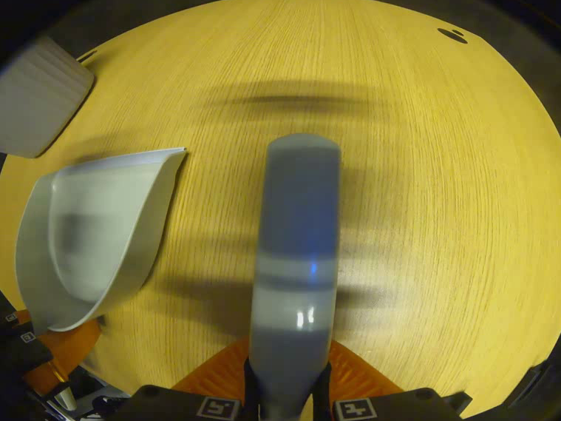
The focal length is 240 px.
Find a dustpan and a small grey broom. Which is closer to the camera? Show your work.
Dustpan: pixel (94, 235), depth ≈ 16.8 cm
Small grey broom: pixel (296, 250), depth ≈ 9.3 cm
Comparison: 9.3 < 16.8
Closer to the camera: small grey broom
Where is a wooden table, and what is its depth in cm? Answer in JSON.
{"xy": [462, 213], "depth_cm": 13.8}
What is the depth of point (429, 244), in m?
0.141
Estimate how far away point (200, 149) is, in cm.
16.2
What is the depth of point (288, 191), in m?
0.096
